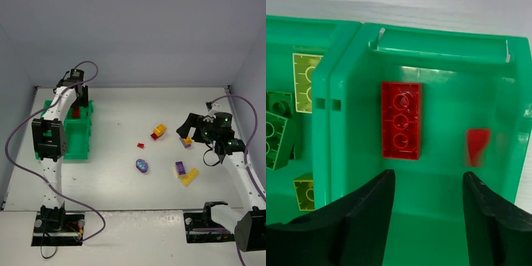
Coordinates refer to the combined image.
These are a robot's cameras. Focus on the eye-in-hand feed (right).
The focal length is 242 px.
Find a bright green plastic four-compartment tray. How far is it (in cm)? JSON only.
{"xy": [521, 89], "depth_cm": 13.5}
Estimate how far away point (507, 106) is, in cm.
16.2
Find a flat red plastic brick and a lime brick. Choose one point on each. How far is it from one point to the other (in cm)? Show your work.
Flat red plastic brick: pixel (401, 120), depth ≈ 19.9 cm
Lime brick: pixel (303, 83), depth ≈ 19.8 cm
Difference across the image ≈ 8.7 cm
Depth difference = 19.9 - 19.8 = 0.1 cm
Distance = sqrt(difference across the image^2 + depth difference^2) = sqrt(8.7^2 + 0.1^2) = 8.7 cm
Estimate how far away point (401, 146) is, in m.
0.202
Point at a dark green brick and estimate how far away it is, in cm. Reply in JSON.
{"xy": [266, 137], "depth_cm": 20.2}
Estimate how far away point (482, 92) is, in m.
0.204
